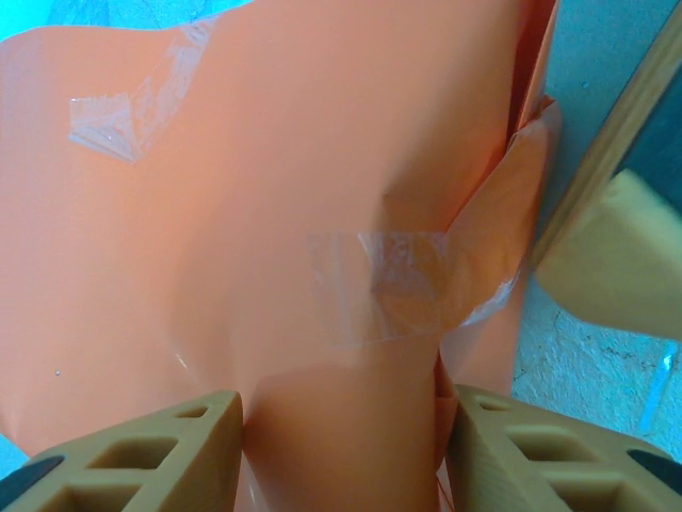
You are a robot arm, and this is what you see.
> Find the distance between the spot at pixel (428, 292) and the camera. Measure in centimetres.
It's roughly 7.7 centimetres from the lens.
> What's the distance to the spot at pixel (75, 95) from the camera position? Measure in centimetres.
Close to 13.6 centimetres.
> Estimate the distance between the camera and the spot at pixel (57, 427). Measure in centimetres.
It's 12.8 centimetres away.
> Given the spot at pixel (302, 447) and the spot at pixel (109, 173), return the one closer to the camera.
Should be the spot at pixel (302, 447).
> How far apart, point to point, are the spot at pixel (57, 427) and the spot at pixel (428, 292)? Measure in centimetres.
It comes to 12.5 centimetres.
